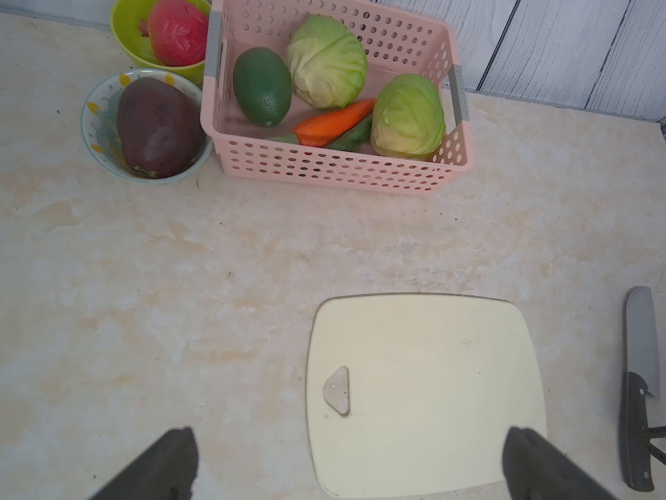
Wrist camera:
Looking at pixel <260, 147> and pixel <531, 57>, the camera sits closer to pixel <260, 147>.
Of pixel <199, 434> and pixel <477, 266>, the camera is closer to pixel <199, 434>.
The scene depth at the counter located at <111, 269> is 0.328 m.
The distance from the camera to pixel <424, 56> is 0.463 m.
The counter located at <111, 269> and pixel <489, 24> sit about 0.557 m from each other.
